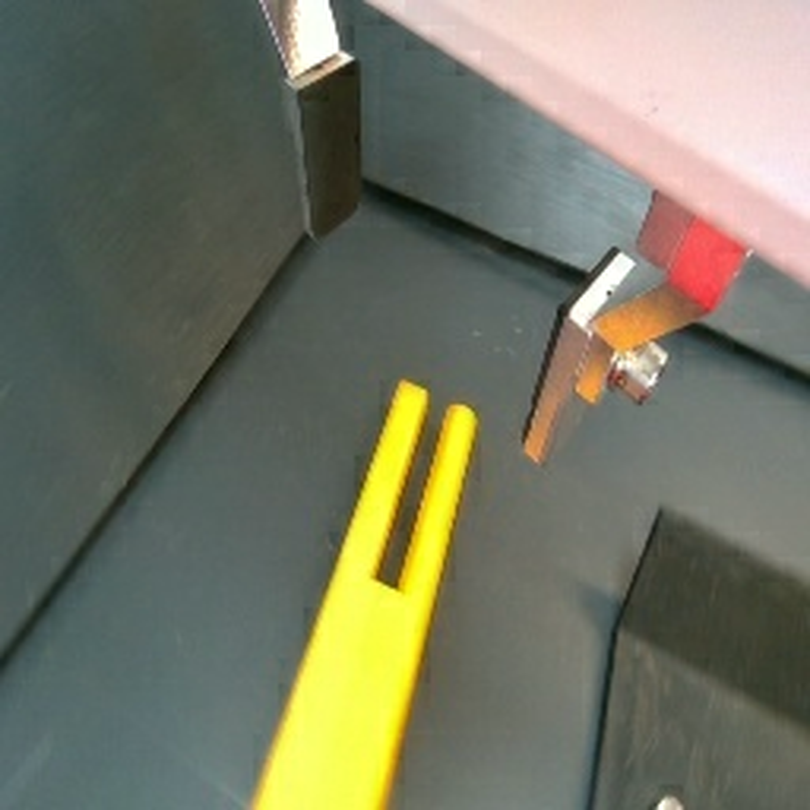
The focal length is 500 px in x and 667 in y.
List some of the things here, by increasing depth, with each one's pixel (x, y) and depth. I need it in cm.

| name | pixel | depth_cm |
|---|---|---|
| yellow forked plastic tool | [343, 726] | 16.9 |
| black metal block | [710, 672] | 18.9 |

